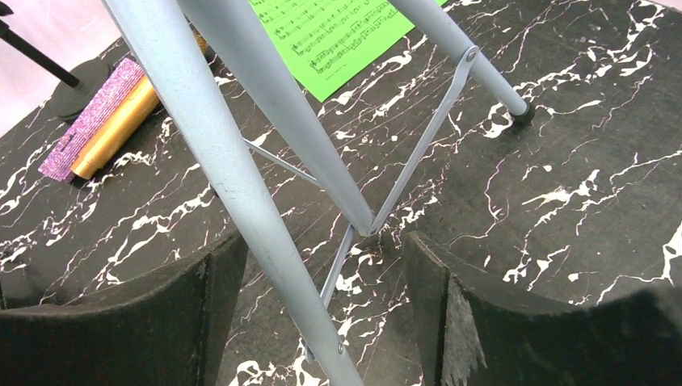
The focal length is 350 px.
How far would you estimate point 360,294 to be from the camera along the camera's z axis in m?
0.292

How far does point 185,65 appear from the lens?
0.256 ft

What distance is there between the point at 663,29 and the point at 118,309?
44.6 centimetres

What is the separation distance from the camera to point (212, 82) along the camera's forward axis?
0.276 feet

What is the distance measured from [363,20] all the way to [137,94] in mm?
299

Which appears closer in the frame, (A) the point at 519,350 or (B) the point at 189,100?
(A) the point at 519,350

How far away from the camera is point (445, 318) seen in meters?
0.088

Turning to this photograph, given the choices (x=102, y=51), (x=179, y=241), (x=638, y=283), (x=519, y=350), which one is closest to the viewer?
(x=519, y=350)

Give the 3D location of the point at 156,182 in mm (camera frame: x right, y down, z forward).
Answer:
(-220, -12, 415)

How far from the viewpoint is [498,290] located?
8.1 cm

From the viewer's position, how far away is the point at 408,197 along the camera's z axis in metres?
0.316

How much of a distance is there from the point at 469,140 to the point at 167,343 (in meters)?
0.301

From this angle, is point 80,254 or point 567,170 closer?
point 567,170

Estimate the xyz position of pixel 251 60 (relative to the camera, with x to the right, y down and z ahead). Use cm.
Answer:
(-2.9, -4.3, 11.5)

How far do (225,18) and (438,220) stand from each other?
0.790 ft

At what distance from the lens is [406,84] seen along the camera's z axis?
1.208 feet

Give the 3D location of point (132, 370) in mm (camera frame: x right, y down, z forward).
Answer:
(-39, 34, 65)

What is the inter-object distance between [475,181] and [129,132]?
42.3 cm

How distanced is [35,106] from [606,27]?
30.82 inches

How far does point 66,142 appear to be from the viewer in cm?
43.9

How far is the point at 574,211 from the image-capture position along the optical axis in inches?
10.68

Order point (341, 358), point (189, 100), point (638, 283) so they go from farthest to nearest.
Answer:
point (638, 283)
point (341, 358)
point (189, 100)

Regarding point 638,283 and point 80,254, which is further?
point 80,254
